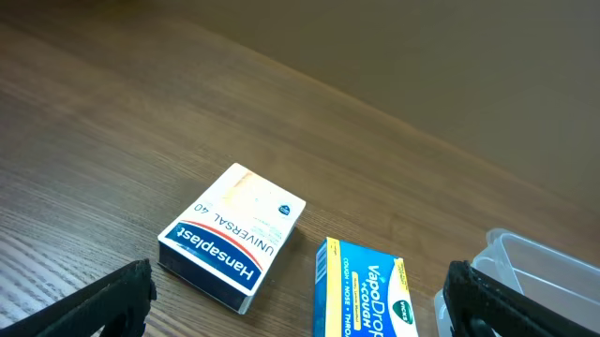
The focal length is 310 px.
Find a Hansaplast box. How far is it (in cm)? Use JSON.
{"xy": [234, 238], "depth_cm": 23.2}
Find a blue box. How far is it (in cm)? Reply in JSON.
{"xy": [365, 295], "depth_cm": 24.6}
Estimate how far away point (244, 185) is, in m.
0.274
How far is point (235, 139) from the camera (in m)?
0.389
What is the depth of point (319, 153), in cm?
43.3
